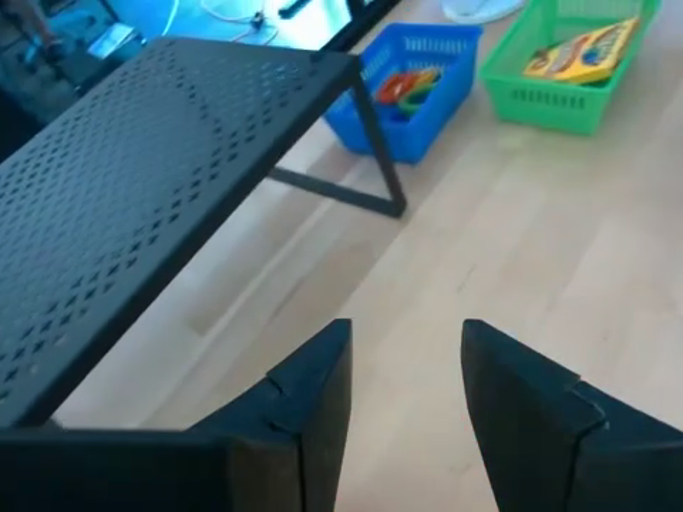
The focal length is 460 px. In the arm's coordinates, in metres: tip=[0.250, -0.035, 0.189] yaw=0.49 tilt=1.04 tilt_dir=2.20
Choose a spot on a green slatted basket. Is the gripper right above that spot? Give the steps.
Green slatted basket: pixel (545, 104)
Spot straight below the gripper: (465, 508)
Gap right in the image ≈ 0.113 m
Gap up in the image ≈ 0.298 m
Image right, in the arm's axes = (cos(yaw), sin(yaw)) = (cos(0.49), sin(0.49)) = (0.882, 0.471)
Image up, in the arm's axes = (-sin(yaw), cos(yaw)) = (-0.471, 0.882)
Move = gap right · image right + gap up · image up = 0.113 · (0.882, 0.471) + 0.298 · (-0.471, 0.882) = (-0.041, 0.316) m
Target = tip + move = (0.250, -0.035) + (-0.041, 0.316) = (0.209, 0.281) m
Length of the move = √((-0.041)² + 0.316²) = 0.319 m
Lined up (within 0.02 m)? 0.319 ≥ 0.02, so no
